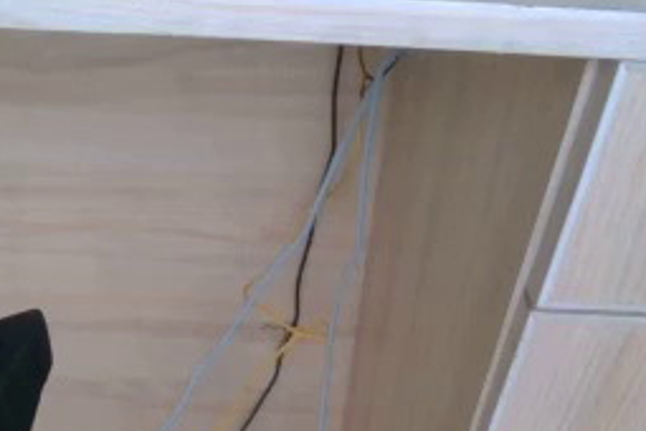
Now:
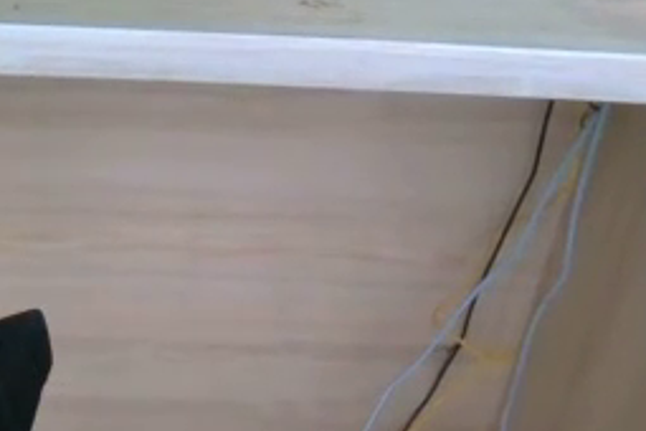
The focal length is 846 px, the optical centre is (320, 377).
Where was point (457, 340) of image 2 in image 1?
[289, 319]
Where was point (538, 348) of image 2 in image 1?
[363, 324]
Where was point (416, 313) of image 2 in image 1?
[247, 288]
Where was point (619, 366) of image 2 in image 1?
[395, 336]
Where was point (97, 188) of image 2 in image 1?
out of view
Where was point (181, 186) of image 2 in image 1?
out of view
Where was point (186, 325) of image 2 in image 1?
[18, 299]
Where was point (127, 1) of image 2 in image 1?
out of view
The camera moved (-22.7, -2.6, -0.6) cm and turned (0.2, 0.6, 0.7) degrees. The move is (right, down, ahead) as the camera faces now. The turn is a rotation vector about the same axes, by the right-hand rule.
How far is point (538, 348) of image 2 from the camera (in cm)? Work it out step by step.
Match in image 1: (363, 324)
Lens distortion: small
With the camera's turn undone = (363, 324) rotated by (-0.2, -0.6, -0.7) degrees = (353, 327)
Disparity in x = 353 - 538 = -185 px
Pixels from centre = 353 - 320 = 33 px
Depth = (focal length * move right - pixels from centre * move ahead) / disparity = (846 * (-22.7) - 33 * (-0.6)) / (-185) = (-19204.2 - (-19.8)) / (-185) = -19184.4 / (-185) = 103.7 cm
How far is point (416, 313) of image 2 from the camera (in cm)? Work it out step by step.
Match in image 1: (247, 288)
Lens distortion: small
With the camera's turn undone = (247, 288) rotated by (-0.2, -0.6, -0.7) degrees = (237, 292)
Disparity in x = 237 - 416 = -179 px
Pixels from centre = 237 - 320 = -83 px
Depth = (focal length * move right - pixels from centre * move ahead) / disparity = (846 * (-22.7) - (-83) * (-0.6)) / (-179) = (-19204.2 - 49.8) / (-179) = -19254 / (-179) = 107.6 cm
